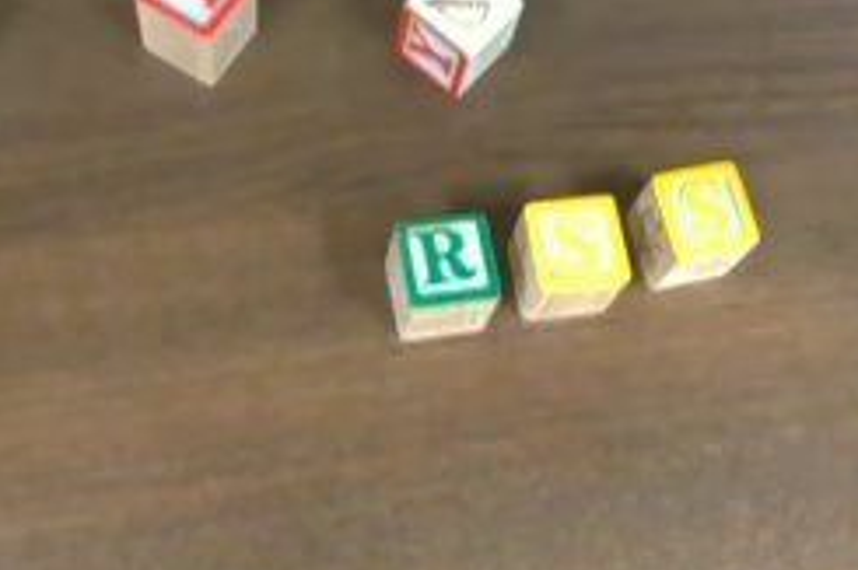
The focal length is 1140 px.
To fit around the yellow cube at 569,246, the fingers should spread 4 centimeters.
